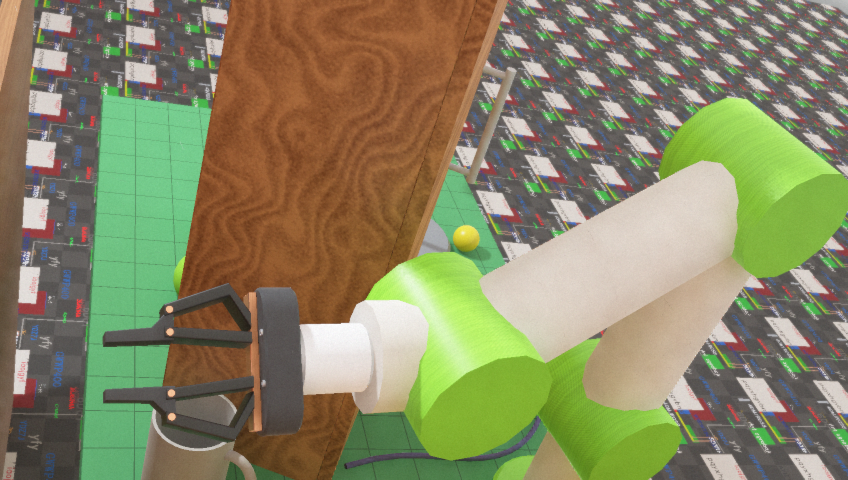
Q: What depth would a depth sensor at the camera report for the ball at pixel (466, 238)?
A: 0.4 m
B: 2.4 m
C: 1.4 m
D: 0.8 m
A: C
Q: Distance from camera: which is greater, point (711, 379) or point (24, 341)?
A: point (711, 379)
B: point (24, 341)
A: A
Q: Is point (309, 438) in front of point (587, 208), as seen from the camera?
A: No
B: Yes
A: B
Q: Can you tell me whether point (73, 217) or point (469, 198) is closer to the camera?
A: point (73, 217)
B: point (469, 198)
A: B
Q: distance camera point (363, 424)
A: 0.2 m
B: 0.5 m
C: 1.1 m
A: C
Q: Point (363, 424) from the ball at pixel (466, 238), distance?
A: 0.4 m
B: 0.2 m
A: A
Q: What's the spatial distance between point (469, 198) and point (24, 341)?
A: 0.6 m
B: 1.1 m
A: B
